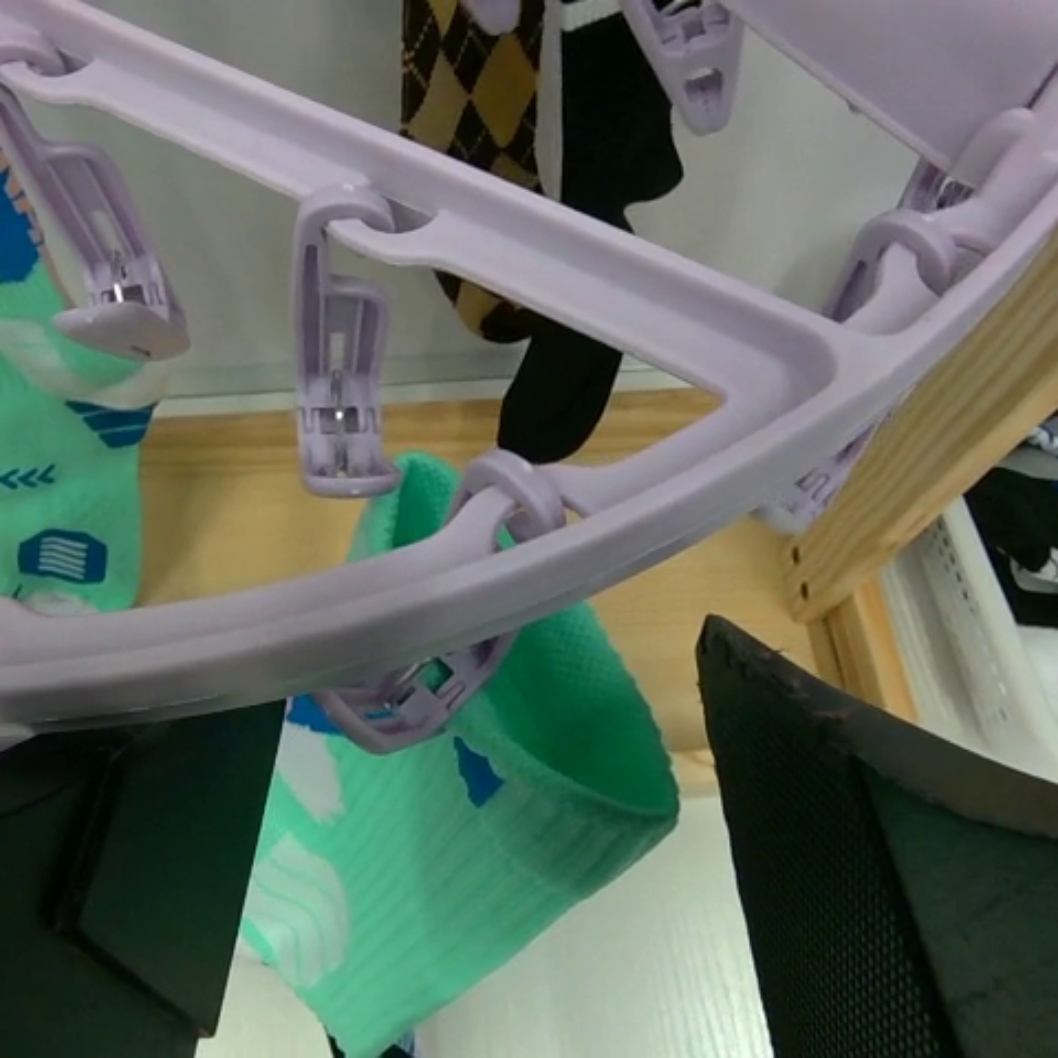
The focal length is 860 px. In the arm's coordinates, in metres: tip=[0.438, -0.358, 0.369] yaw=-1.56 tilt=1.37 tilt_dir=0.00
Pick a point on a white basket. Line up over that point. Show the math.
White basket: at (1012, 715)
Going straight down, the gripper lands at: (484, 641)
Error right in the picture ≈ 0.273 m
Error up in the picture ≈ 0.071 m, after correcting for the viewing angle (in raw pixels, the point is below the landing spot)
Picture right, in the arm's axes = (cos(yaw), sin(yaw)) = (cos(-1.56), sin(-1.56)) = (0.011, -1.000)
Picture up, in the arm's axes = (-sin(yaw), cos(yaw)) = (1.000, 0.011)
Move = error right · picture right + error up · picture up = 0.273 · (0.011, -1.000) + 0.071 · (1.000, 0.011) = (0.074, -0.272) m
New position = tip + move = (0.438, -0.358) + (0.074, -0.272) = (0.512, -0.630) m
Distance to move = √(0.074² + (-0.272)²) = 0.282 m
Lined up before moving (within 0.02 m)? 0.282 ≥ 0.02, so no
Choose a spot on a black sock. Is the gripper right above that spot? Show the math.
Black sock: at (1043, 527)
Going straight down, the gripper lands at: (484, 641)
Error right in the picture ≈ 0.312 m
Error up in the picture ≈ 0.171 m
Picture right, in the arm's axes = (cos(yaw), sin(yaw)) = (cos(-1.56), sin(-1.56)) = (0.011, -1.000)
Picture up, in the arm's axes = (-sin(yaw), cos(yaw)) = (1.000, 0.011)
Move = error right · picture right + error up · picture up = 0.312 · (0.011, -1.000) + 0.171 · (1.000, 0.011) = (0.174, -0.310) m
New position = tip + move = (0.438, -0.358) + (0.174, -0.310) = (0.612, -0.668) m
Distance to move = √(0.174² + (-0.310)²) = 0.355 m
Lined up (within 0.02 m)? 0.355 ≥ 0.02, so no
